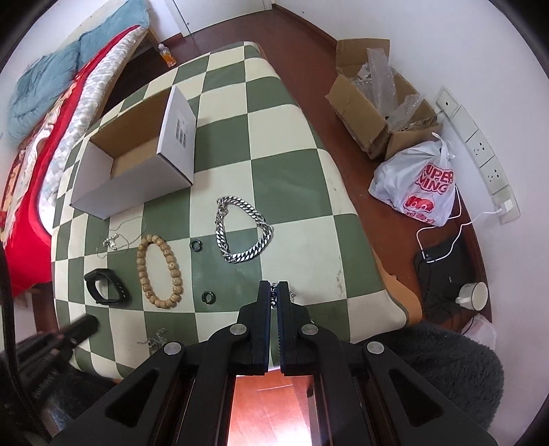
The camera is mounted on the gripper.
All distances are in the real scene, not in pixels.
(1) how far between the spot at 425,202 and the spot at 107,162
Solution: As the crow flies, the spot at 425,202 to the spot at 107,162 is 71.9 centimeters.
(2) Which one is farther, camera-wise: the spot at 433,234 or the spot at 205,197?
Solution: Between the spot at 205,197 and the spot at 433,234, the one that lies farther from the camera is the spot at 433,234.
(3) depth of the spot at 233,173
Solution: The depth at the spot at 233,173 is 22.0 centimeters.
